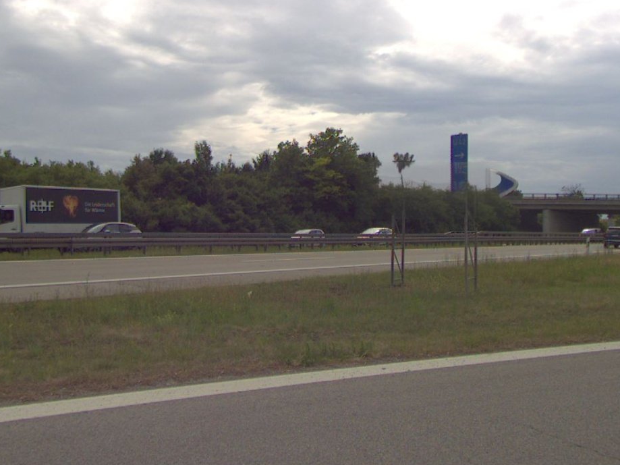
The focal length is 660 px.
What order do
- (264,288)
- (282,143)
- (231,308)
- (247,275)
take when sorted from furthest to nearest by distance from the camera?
1. (282,143)
2. (247,275)
3. (264,288)
4. (231,308)

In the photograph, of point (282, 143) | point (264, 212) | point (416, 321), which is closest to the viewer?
point (416, 321)

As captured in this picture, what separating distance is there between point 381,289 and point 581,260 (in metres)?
15.4

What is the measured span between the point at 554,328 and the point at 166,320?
198 inches

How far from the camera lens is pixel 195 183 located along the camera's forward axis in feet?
193

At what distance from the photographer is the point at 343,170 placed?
73.7m

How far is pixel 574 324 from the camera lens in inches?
365

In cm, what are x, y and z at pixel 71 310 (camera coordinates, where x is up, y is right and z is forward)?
(-112, -355, 958)

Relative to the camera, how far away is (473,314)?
10613 mm

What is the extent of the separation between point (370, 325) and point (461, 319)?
4.90 ft

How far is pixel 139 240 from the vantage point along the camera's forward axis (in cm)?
2727

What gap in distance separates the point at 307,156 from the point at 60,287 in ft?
206

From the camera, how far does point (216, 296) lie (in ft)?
40.3

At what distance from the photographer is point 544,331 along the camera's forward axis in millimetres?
8733

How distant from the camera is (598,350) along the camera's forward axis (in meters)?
7.77

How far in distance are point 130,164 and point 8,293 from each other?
47.1m

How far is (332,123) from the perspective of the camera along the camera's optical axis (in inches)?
3013

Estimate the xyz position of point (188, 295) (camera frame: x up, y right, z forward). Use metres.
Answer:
(-1.08, -2.20, 11.80)

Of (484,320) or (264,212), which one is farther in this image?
(264,212)

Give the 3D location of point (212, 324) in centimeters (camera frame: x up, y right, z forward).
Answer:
(-120, -132, 892)

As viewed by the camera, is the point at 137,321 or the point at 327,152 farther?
the point at 327,152

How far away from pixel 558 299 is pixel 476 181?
3.52 metres

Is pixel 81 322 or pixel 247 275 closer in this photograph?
pixel 81 322
